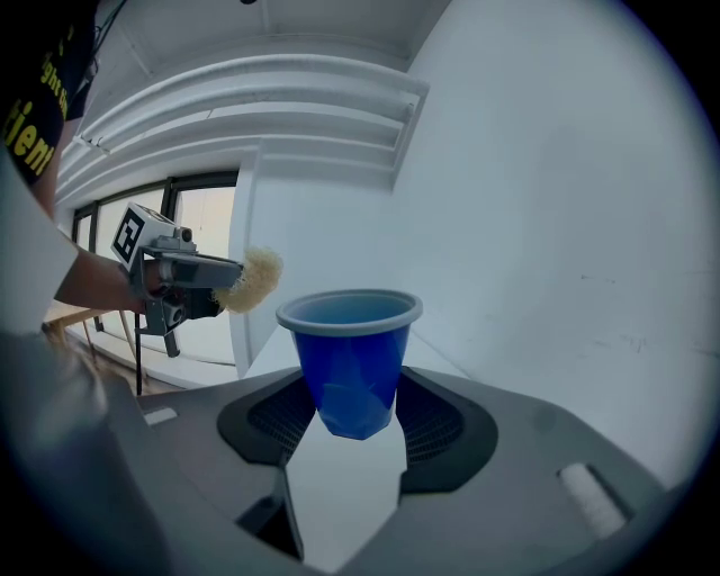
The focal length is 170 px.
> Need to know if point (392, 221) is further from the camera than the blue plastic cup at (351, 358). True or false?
True.
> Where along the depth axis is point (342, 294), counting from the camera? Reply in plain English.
Close to 10.3 cm.
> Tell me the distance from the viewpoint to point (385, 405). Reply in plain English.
Somewhere near 8.2 cm.
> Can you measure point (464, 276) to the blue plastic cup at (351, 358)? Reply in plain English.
About 54.0 cm, straight-line.
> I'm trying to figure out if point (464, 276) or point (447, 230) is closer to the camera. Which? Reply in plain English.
Point (464, 276) is closest.
